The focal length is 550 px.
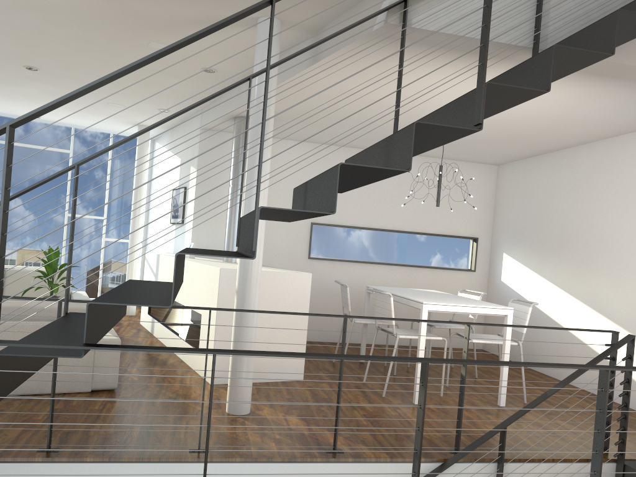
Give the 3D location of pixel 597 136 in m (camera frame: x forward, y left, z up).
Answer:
(4.75, -2.41, 1.00)

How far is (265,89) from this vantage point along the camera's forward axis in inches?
68.7

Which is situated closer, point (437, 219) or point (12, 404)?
point (12, 404)

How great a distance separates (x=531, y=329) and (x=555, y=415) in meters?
1.84

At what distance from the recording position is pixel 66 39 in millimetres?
3993

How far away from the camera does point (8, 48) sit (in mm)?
4302

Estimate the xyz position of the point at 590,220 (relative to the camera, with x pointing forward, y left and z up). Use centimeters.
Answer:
(491, -243, 29)

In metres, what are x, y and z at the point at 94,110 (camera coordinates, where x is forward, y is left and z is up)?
(6.32, 2.56, 1.63)

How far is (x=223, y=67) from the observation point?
4338 mm

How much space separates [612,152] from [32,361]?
4.64 meters

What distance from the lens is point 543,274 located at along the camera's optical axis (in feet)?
18.1

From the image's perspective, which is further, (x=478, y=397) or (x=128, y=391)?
(x=478, y=397)

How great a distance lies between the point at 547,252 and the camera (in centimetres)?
548

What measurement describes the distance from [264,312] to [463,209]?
4311mm

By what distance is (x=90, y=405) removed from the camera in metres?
3.27

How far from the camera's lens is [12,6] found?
347cm

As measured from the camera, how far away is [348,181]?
224 cm

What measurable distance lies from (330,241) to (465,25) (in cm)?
362

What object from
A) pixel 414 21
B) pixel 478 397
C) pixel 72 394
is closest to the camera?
pixel 414 21

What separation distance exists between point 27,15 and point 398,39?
2.45 meters

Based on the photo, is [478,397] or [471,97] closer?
[471,97]

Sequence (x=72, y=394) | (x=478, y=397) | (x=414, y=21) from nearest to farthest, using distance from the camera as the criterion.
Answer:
(x=414, y=21) → (x=72, y=394) → (x=478, y=397)

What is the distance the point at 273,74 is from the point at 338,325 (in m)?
3.48
